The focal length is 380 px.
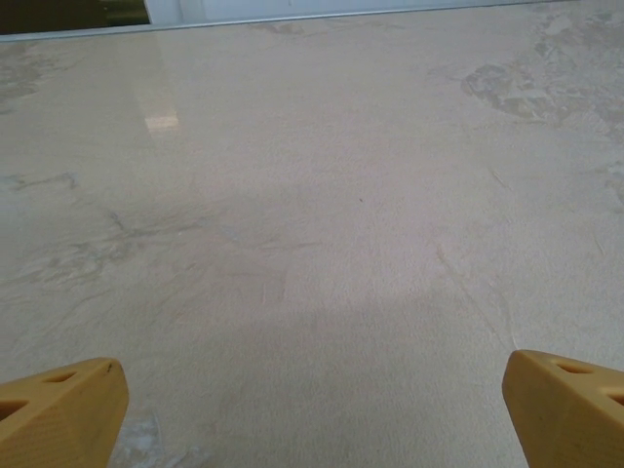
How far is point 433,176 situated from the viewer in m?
0.233

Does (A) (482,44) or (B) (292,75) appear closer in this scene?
(B) (292,75)

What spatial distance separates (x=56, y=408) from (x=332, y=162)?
198mm

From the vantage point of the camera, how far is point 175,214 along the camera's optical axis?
0.698 feet

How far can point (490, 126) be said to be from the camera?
0.874 feet

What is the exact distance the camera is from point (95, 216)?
21.1cm

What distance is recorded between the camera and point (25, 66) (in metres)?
0.313

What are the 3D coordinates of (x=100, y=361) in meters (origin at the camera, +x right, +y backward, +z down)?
(-0.048, -0.086, 0.030)

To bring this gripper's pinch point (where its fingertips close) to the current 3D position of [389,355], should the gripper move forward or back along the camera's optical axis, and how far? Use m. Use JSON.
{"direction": "forward", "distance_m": 0.070}

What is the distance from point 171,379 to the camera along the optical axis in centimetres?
15.6

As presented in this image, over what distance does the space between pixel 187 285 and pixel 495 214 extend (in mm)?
171

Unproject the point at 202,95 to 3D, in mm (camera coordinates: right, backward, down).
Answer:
(-81, -288, -104)

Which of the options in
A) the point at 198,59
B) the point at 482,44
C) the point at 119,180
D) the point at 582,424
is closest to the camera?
the point at 582,424

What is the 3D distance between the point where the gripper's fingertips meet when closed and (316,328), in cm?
7.8

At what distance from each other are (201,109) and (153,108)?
35 millimetres

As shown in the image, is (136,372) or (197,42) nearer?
(136,372)

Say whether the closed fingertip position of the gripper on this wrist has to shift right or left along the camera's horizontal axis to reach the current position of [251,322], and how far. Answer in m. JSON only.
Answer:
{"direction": "left", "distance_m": 0.027}

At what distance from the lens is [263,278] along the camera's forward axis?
18.7 centimetres

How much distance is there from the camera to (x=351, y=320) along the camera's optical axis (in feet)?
0.570

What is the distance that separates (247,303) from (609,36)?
422 millimetres

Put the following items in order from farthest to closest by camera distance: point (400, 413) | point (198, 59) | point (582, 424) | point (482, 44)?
1. point (482, 44)
2. point (198, 59)
3. point (400, 413)
4. point (582, 424)

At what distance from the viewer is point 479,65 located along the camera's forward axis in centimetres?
32.0

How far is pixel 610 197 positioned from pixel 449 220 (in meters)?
0.103

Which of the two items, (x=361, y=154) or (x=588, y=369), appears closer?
(x=588, y=369)

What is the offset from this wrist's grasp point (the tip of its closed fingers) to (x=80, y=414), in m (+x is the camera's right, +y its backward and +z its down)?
(-0.048, 0.016, 0.004)

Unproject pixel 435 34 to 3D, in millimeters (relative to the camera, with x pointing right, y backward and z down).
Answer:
(120, -356, -186)

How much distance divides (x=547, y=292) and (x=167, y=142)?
23.9 cm
